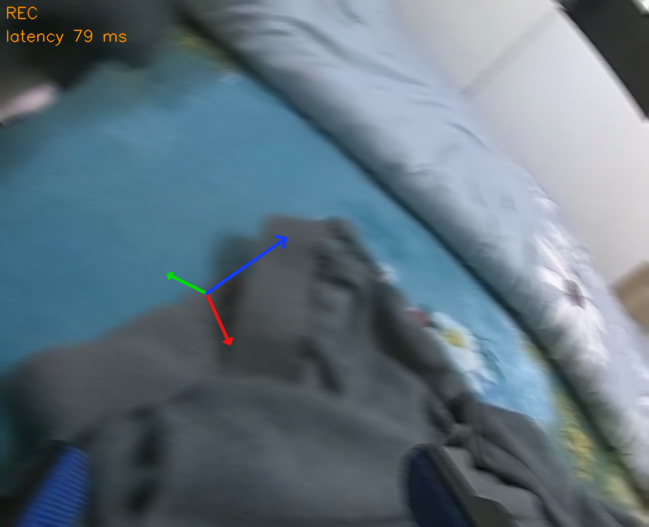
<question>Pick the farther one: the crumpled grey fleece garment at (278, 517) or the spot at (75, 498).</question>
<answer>The crumpled grey fleece garment at (278, 517).</answer>
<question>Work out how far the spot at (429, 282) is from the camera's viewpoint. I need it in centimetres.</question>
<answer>52.5 cm.</answer>
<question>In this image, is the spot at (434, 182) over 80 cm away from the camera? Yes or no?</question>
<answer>No.</answer>
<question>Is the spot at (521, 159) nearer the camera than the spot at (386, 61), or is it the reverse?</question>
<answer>The spot at (386, 61).</answer>
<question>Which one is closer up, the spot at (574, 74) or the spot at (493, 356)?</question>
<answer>The spot at (493, 356).</answer>
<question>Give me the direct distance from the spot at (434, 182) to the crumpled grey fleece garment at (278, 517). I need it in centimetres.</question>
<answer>48.4 cm.</answer>
